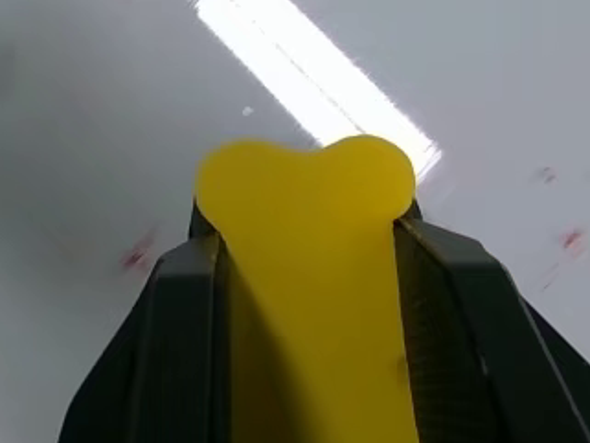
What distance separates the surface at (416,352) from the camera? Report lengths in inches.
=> 3.6
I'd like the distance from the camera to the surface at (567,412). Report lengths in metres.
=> 0.066
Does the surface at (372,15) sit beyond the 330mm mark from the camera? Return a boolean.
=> False
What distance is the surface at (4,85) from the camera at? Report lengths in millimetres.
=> 147
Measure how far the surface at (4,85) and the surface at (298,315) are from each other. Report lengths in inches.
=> 3.5
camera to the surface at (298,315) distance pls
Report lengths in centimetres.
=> 9.8
